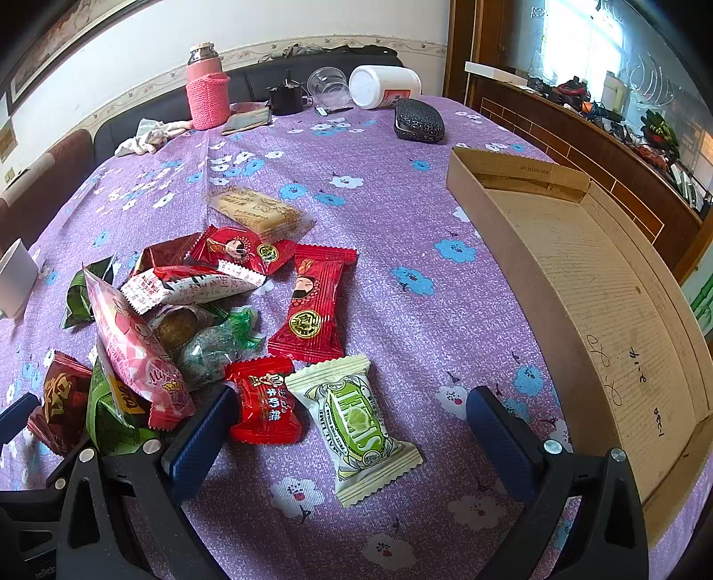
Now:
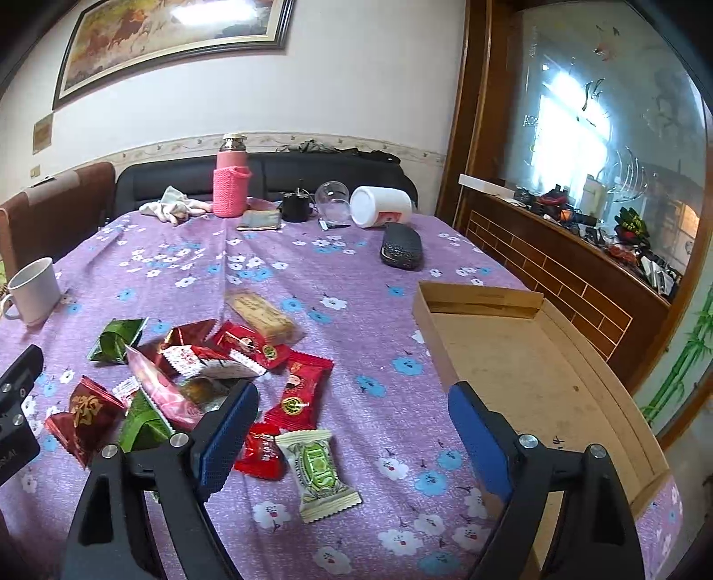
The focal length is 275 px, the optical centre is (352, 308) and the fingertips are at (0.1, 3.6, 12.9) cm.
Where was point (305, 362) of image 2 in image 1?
[318, 257]
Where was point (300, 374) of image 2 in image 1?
[313, 275]
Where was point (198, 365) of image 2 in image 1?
[161, 293]
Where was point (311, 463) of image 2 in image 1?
[344, 418]
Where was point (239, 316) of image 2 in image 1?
[226, 217]
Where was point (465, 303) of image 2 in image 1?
[508, 177]
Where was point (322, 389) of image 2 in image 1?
[347, 292]
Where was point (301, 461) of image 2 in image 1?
[328, 415]
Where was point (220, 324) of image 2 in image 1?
[202, 233]
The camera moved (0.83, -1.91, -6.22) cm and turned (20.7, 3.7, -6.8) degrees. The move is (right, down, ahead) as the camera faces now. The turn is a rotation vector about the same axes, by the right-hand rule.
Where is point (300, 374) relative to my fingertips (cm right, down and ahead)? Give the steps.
In image 1: (313, 275)
Lens distortion: small
Corrected for the turn = (313, 275) rotated by (-20.7, -3.7, 6.8) degrees = (292, 370)
Parallax in x = 292 − 300 = -8 px, too small to triangulate
Depth by eye ≈ 19.4 cm
Right of the camera ≈ -3.8 cm
Down from the camera ≈ 4.9 cm
From the fingertips = (right, down, depth) − fingertips = (-3.8, 4.9, 19.4) − (0.1, 3.6, 12.9) = (-3.9, 1.3, 6.5) cm
Would the fingertips close on that exact spot? no
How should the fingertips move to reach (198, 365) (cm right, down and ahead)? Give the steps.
In image 1: (161, 293)
Lens distortion: noticeable, but triangulation still works here
Corrected for the turn = (161, 293) rotated by (-20.7, -3.7, 6.8) degrees = (124, 370)
Parallax in x = 124 − 198 = -74 px
Pixels from centre = 124 − 352 = -228 px
Depth = (focal length × move right − pixels from centre × move ahead) / parallax = (275 × 0.83 − (-228) × (-6.22)) / (-74) = (228.25 − 1418.16) / (-74) = -1189.91 / (-74) = 16.1 cm
Right of the camera ≈ -10.3 cm
Down from the camera ≈ 3.9 cm
From the fingertips = (right, down, depth) − fingertips = (-10.3, 3.9, 16.1) − (0.1, 3.6, 12.9) = (-10.4, 0.3, 3.2) cm
Would the fingertips close on that exact spot? no
